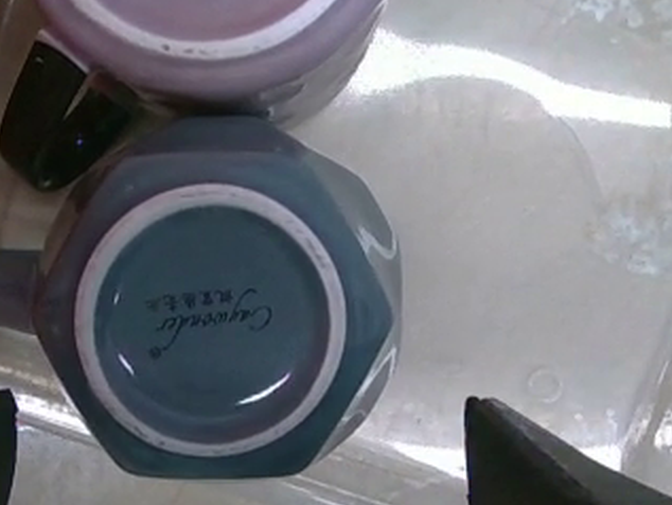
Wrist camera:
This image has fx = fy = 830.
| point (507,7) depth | 25.3 cm |
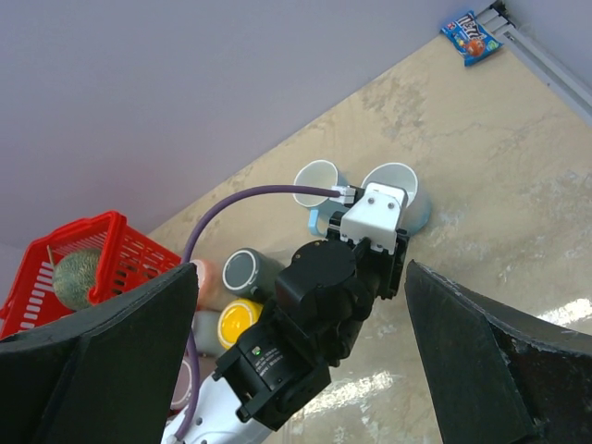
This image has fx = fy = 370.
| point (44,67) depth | 59.0 cm |
